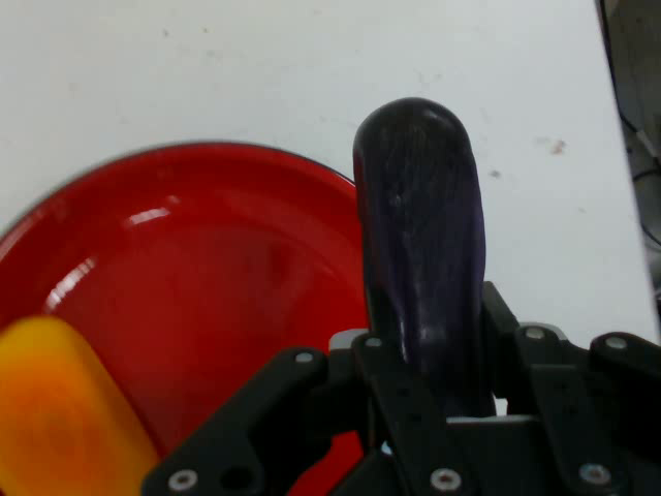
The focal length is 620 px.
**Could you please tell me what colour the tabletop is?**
White or off-white

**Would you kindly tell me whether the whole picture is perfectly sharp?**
No, the picture looks somewhat soft, and the item at the lower left is blurry.

**Need the closer of the red plate at pixel (208, 268) and the eggplant at pixel (422, 238) to the camera.**
The eggplant.

**Say which is more distant from the camera: the point at (72, 331) or the point at (146, 135).**
The point at (146, 135).

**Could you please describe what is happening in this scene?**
A black robotic gripper is holding a dark, elongated item that looks like an eggplant above a pale tabletop. Beside it is a round, glossy dish with a rounded yellow-orange item at its left side. Some cables are visible past the table's edge at the upper right.

